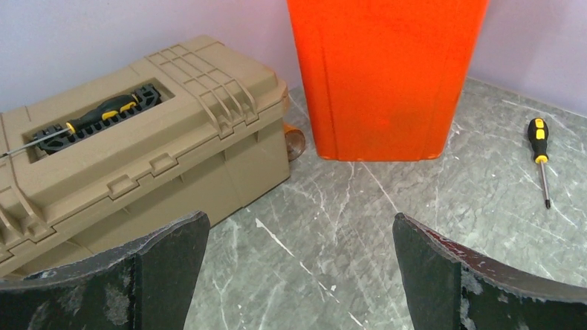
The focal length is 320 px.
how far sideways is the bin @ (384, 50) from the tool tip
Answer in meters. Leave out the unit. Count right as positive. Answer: 0.099
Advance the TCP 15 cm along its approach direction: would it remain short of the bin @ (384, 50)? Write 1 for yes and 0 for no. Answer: 1
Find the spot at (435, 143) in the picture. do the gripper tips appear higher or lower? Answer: lower
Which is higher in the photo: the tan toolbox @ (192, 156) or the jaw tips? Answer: the tan toolbox @ (192, 156)
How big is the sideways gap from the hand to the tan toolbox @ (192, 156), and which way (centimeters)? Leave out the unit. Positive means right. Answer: -14.2
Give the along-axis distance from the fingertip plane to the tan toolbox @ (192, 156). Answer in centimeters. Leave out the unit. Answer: 18.6
